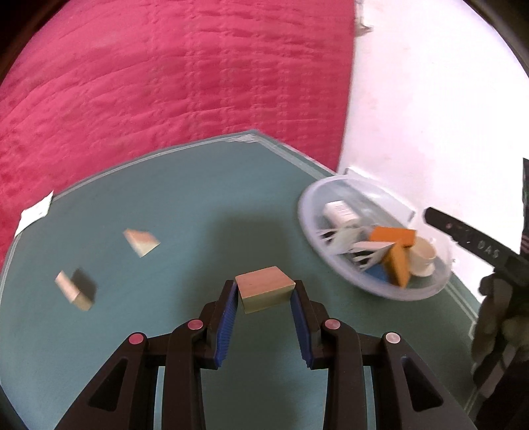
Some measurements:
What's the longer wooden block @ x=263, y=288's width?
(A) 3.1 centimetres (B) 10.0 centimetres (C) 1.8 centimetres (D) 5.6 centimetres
A

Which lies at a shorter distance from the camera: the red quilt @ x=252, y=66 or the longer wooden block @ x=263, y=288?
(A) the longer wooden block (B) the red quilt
A

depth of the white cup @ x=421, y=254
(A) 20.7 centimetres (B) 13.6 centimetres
A

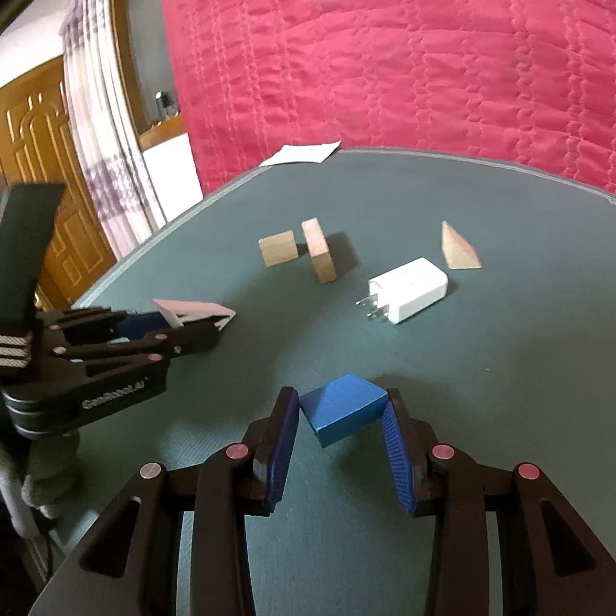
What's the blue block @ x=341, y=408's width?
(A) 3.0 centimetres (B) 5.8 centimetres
A

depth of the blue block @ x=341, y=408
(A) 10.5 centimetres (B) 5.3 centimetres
A

